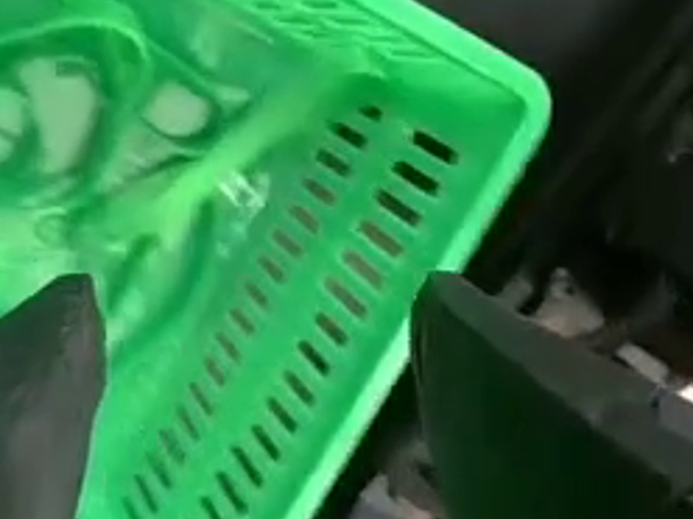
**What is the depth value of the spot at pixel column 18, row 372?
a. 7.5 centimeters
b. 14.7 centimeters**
a. 7.5 centimeters

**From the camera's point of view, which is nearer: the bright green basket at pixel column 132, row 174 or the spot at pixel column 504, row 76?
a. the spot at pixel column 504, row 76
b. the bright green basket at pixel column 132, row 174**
a. the spot at pixel column 504, row 76

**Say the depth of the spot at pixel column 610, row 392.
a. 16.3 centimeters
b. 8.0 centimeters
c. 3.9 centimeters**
b. 8.0 centimeters

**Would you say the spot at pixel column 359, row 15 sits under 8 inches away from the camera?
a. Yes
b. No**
a. Yes

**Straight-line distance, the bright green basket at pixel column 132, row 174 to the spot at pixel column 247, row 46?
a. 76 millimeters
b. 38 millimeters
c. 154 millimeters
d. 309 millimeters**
b. 38 millimeters

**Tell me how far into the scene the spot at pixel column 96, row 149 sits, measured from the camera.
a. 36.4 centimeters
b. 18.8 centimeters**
b. 18.8 centimeters

